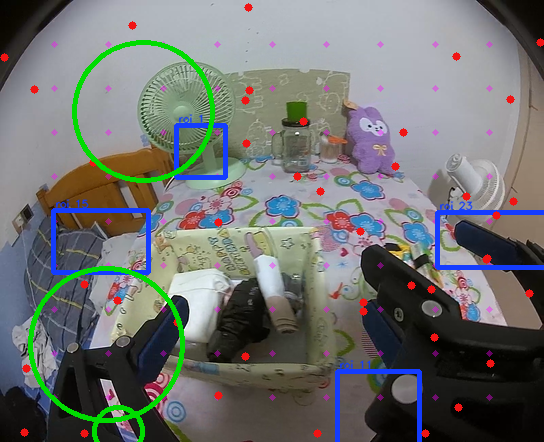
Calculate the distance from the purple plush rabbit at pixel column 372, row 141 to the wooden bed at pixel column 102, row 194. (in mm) ~990mm
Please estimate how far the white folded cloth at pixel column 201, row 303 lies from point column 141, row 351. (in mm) ~149mm
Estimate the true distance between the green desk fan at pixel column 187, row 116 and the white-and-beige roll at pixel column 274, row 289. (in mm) ~363mm
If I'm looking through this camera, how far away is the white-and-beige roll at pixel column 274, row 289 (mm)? ~199mm
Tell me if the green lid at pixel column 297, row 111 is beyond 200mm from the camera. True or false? true
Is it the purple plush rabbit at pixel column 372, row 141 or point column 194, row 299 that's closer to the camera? point column 194, row 299
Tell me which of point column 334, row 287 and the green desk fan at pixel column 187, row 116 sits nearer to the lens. point column 334, row 287
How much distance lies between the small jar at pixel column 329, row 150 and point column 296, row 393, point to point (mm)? ~577mm
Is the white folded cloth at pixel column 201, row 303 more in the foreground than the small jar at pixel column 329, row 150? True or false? true
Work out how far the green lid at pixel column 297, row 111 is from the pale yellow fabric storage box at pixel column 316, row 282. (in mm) ~428mm
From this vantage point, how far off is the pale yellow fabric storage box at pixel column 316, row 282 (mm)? ~180mm
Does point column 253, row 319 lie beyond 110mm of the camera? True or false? true
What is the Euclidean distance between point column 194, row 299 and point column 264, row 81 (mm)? ~583mm
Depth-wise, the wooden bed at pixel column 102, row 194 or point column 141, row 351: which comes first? point column 141, row 351
